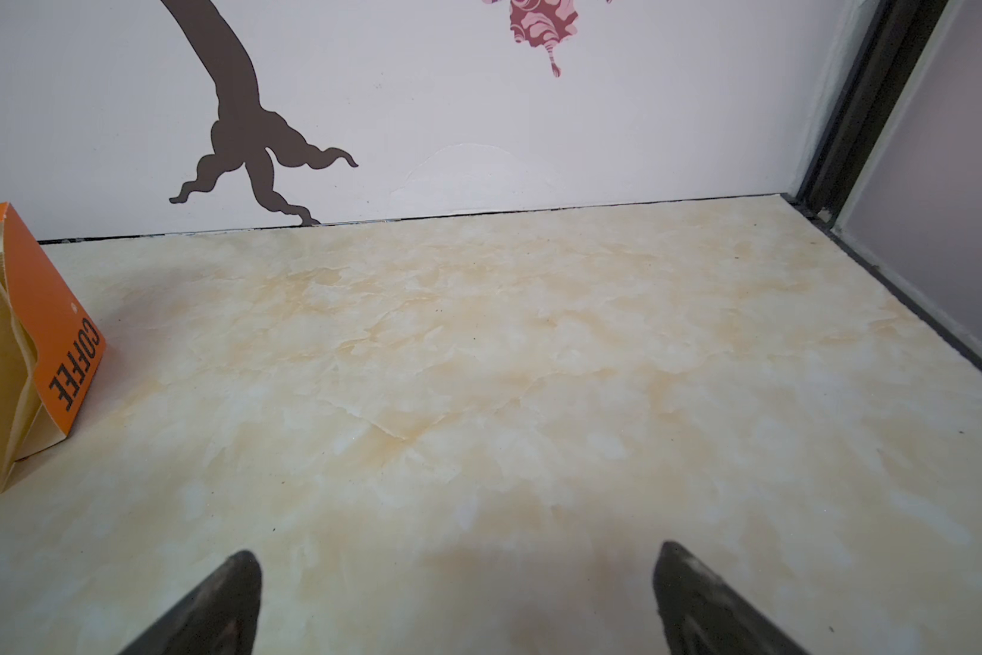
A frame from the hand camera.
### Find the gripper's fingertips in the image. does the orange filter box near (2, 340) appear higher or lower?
Higher.

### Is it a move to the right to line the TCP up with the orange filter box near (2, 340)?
No.

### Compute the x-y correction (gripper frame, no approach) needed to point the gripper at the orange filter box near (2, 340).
10.5 in left; 0.8 in down.

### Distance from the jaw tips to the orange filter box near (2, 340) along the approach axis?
About 6.0 in.

